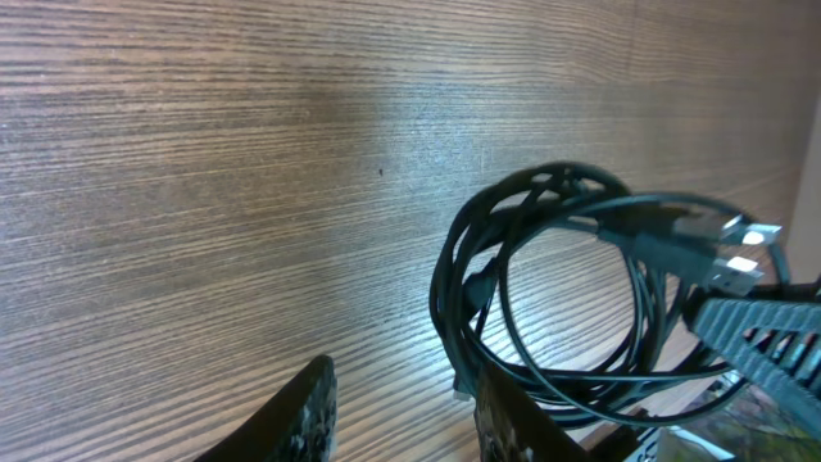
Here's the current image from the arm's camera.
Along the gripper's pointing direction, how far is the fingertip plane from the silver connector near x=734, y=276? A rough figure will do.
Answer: Roughly 2 in ahead of the tips.
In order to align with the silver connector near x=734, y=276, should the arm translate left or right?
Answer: Hmm, right.
